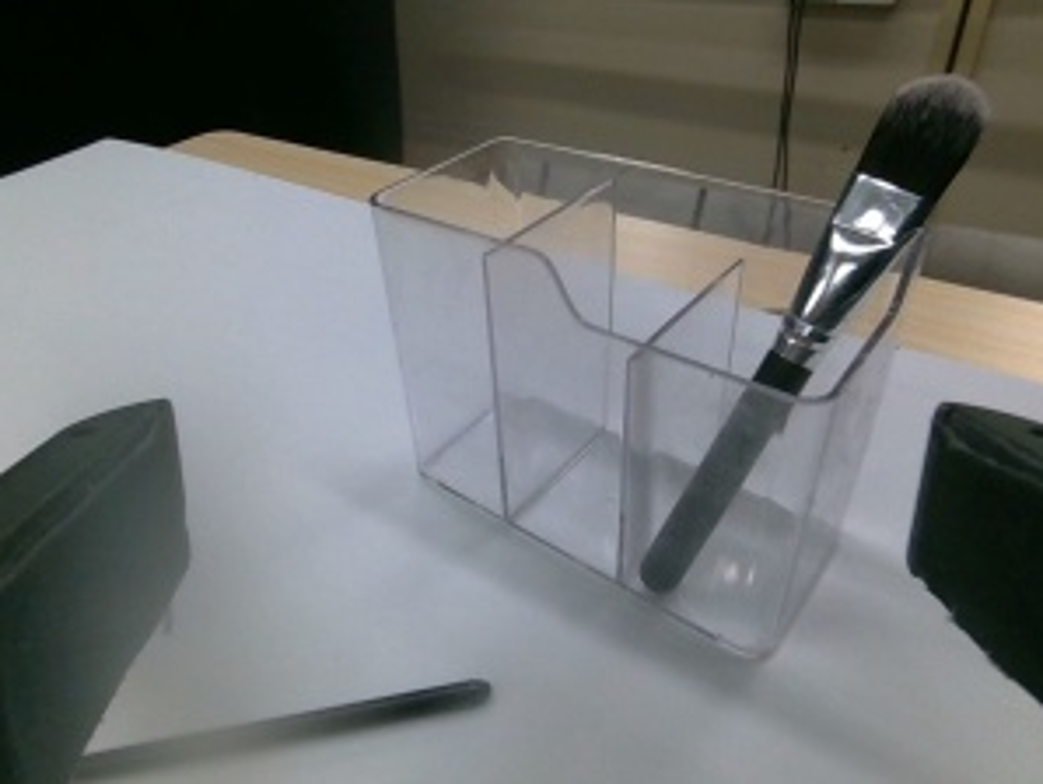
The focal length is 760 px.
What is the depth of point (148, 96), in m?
0.98
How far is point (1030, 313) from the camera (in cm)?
34.7
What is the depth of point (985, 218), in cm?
123.1
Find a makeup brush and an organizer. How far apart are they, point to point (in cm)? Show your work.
Makeup brush: at (929, 124), depth ≈ 16.3 cm
Organizer: at (589, 271), depth ≈ 22.6 cm
Gap across the image ≈ 6.8 cm
Depth gap = 22.6 − 16.3 = 6.3 cm
Straight-line distance = √(gap across the image² + depth gap²) = √(6.8² + 6.3²) = 9.3 cm
